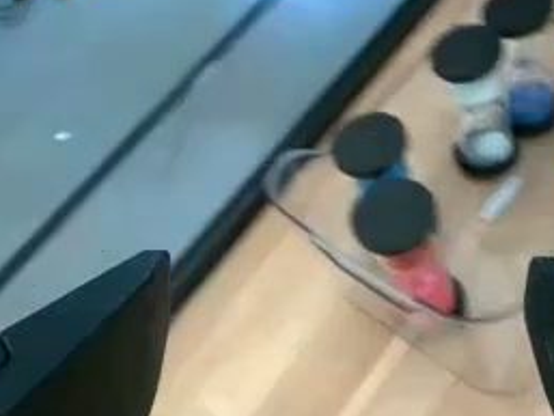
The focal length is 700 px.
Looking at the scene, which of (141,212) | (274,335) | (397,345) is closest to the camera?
(397,345)

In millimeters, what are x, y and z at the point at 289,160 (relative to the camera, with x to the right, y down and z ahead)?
(10, -38, 549)

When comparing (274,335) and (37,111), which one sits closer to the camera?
(274,335)

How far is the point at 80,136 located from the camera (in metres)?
2.159

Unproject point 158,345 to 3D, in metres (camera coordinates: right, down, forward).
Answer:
(-0.017, 0.020, 0.102)

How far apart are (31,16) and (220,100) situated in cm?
118.1

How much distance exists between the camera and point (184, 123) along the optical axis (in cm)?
203.0

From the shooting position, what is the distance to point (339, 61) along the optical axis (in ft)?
6.484

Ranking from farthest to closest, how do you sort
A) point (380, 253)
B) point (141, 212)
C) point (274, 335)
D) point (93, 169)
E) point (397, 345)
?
point (93, 169) → point (141, 212) → point (274, 335) → point (397, 345) → point (380, 253)

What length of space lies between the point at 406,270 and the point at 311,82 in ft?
5.322

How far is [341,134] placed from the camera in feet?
1.363

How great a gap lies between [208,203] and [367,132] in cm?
140.7

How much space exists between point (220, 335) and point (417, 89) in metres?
0.252

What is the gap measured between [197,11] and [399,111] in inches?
77.24

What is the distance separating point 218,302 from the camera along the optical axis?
50.2 cm

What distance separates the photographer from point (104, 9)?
8.540 ft

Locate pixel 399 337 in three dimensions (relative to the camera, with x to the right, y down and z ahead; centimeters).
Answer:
(7.6, 8.0, 43.8)

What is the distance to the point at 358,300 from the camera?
1.521 ft

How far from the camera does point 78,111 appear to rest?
2.246 metres

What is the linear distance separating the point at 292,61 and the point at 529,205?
164.7 centimetres

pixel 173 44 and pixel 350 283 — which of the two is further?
pixel 173 44

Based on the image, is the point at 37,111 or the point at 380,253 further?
the point at 37,111

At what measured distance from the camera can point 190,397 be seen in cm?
46.3
